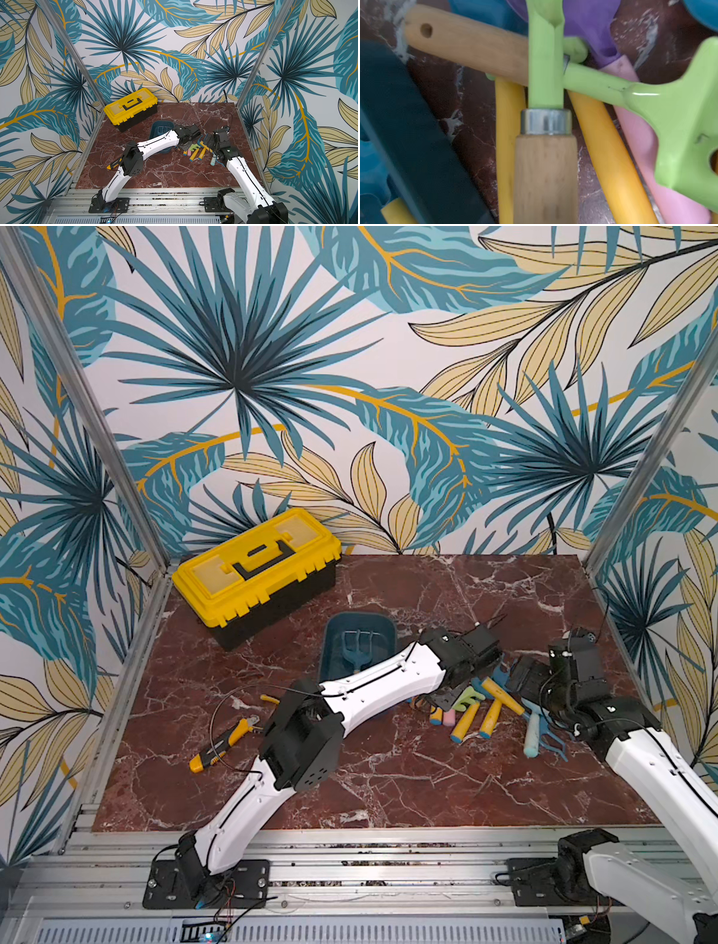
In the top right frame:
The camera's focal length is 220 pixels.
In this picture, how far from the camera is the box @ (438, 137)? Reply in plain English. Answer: I'd say 6.8 inches.
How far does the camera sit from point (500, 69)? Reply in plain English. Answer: 4.6 inches, roughly.
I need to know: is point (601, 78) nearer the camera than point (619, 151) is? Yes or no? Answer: yes
